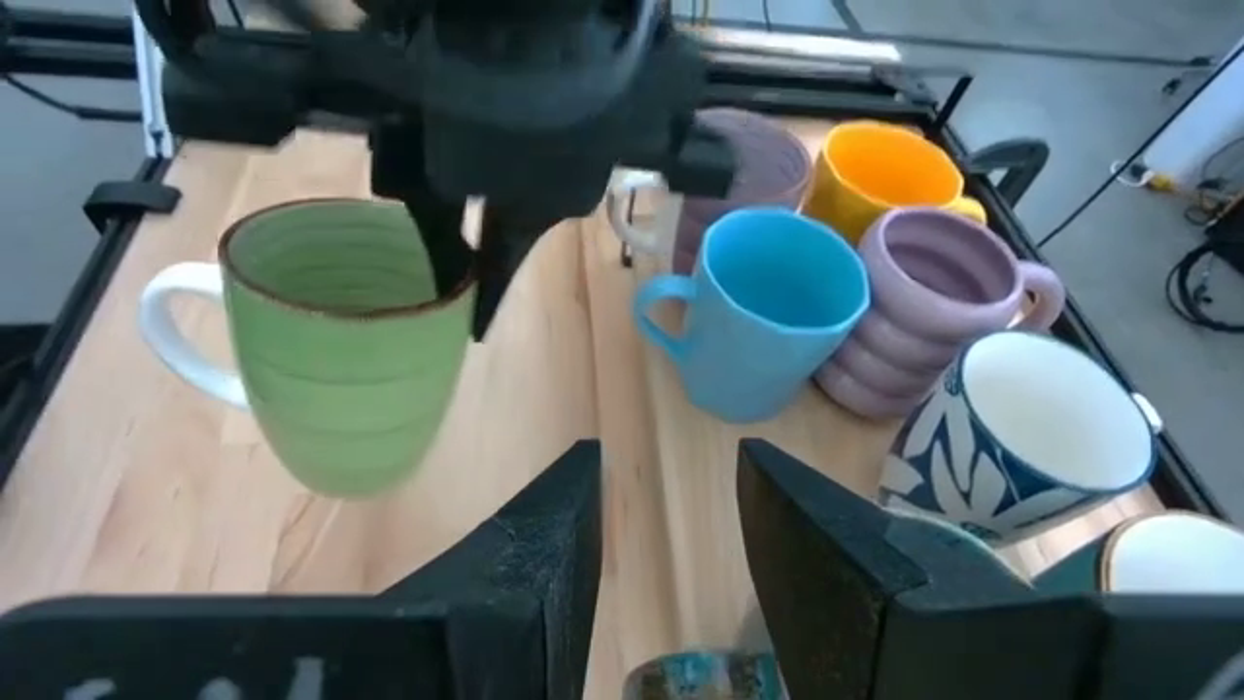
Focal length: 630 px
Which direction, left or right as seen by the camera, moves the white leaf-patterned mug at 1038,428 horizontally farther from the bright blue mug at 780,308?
right
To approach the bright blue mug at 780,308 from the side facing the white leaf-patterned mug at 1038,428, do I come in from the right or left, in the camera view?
right
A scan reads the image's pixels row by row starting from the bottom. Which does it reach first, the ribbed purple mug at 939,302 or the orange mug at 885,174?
the ribbed purple mug
